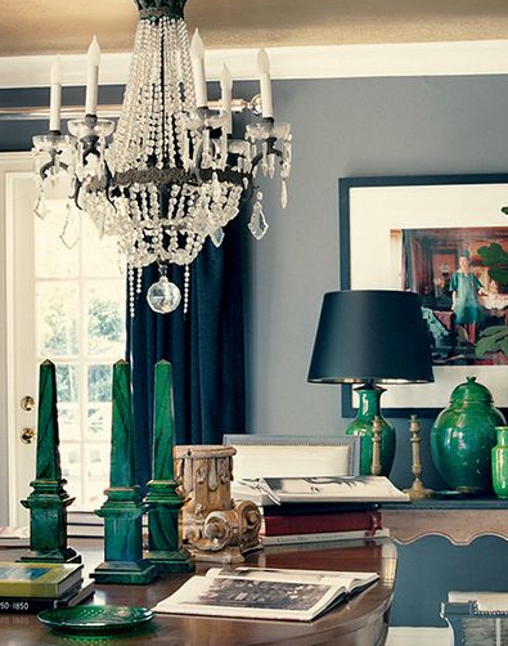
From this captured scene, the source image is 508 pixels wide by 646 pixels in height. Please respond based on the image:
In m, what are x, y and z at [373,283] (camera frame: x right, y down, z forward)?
(0.50, -0.16, 4.88)

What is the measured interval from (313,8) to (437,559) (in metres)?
2.28

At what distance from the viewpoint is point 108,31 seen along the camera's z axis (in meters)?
4.60

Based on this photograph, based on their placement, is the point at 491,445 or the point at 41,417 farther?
the point at 491,445

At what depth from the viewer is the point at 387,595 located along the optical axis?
6.81 feet

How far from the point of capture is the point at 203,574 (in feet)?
7.43

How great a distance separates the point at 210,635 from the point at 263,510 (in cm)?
78

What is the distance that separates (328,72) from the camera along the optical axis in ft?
16.1

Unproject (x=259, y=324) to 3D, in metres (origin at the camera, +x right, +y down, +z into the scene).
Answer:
(0.02, 0.01, 4.93)

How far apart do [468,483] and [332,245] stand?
1.20m

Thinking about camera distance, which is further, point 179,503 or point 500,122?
point 500,122

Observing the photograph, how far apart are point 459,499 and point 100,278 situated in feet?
6.22

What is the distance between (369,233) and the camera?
488cm

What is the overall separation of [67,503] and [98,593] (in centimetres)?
22

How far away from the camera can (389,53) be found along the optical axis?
4.84 m

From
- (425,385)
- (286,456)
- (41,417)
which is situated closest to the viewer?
(41,417)

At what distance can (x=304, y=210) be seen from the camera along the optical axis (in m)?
4.94

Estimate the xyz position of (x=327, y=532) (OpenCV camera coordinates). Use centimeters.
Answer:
(16, 46, 256)

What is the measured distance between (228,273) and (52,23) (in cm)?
121

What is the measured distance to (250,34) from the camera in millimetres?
4666

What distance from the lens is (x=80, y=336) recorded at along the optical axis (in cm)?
513

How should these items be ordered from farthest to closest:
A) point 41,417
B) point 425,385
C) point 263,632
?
point 425,385, point 41,417, point 263,632
